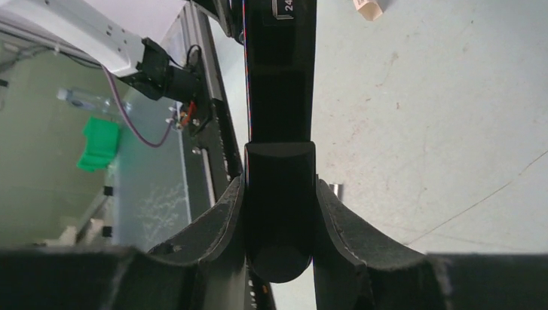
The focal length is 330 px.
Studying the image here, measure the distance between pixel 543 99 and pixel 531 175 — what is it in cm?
5.8

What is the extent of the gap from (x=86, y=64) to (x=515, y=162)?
3.230 ft

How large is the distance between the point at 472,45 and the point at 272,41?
25.4 centimetres

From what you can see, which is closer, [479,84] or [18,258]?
[18,258]

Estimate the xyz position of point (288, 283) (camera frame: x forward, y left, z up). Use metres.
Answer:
(0.386, -0.017, -0.152)

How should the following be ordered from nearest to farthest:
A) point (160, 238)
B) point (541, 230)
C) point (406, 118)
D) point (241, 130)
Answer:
point (541, 230) → point (406, 118) → point (241, 130) → point (160, 238)

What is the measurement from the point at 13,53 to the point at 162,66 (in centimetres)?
50.3

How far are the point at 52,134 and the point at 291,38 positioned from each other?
1292 mm

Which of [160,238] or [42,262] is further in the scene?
[160,238]

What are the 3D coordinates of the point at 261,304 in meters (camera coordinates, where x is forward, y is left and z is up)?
(0.416, 0.016, -0.190)

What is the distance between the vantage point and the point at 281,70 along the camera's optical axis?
4.41 inches

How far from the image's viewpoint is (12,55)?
0.809m

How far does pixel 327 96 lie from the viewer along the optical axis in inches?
15.70

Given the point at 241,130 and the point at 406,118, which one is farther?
the point at 241,130

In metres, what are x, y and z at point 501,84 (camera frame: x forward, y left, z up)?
(0.257, -0.187, 0.058)

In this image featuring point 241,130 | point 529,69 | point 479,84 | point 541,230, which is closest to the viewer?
point 541,230

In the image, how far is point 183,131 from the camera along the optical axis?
2.195ft

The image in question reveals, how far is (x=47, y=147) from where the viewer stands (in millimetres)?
1196

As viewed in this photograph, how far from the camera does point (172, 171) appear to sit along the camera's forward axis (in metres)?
0.673

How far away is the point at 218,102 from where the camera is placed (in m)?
0.596

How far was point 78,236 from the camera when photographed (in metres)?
1.044

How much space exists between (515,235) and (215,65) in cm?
55.5

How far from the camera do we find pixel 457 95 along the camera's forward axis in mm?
282
